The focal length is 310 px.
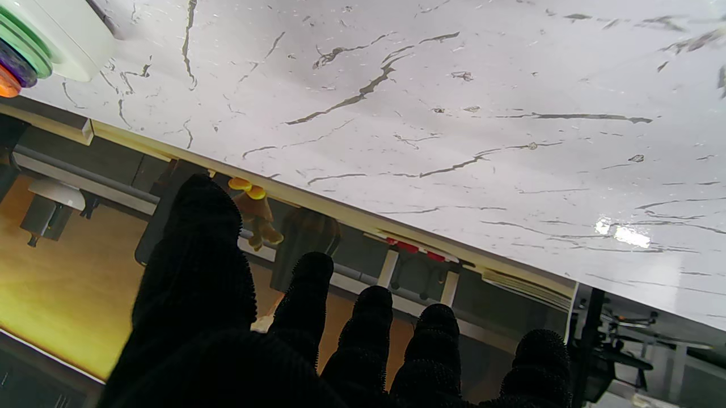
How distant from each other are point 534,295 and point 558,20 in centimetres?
64.5

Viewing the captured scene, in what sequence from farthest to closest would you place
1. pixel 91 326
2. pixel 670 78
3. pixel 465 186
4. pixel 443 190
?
1. pixel 91 326
2. pixel 443 190
3. pixel 465 186
4. pixel 670 78

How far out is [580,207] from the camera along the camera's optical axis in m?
0.200

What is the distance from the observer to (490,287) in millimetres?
628

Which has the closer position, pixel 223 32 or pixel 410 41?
pixel 410 41

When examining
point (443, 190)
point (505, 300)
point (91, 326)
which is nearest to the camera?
point (443, 190)

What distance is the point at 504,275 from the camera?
629 millimetres

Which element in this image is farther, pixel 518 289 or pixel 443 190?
pixel 518 289

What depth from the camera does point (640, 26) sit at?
92 millimetres

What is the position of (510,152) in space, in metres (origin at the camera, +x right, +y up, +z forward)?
(0.089, 0.034, 0.174)

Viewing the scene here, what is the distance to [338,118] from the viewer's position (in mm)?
209

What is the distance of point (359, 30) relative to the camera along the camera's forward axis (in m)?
0.133

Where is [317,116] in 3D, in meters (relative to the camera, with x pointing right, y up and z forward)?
(-0.023, 0.068, 0.218)

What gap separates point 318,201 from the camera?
670mm

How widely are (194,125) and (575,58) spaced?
1.137 feet

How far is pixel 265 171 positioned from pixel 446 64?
316 mm

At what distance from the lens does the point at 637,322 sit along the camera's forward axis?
170.7 cm

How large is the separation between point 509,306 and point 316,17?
647 millimetres

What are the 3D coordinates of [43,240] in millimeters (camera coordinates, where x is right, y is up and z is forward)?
(-732, -64, 725)

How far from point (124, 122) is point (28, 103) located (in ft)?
1.825

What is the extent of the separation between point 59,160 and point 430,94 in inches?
38.38

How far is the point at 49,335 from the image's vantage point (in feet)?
2.253

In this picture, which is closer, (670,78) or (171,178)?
(670,78)
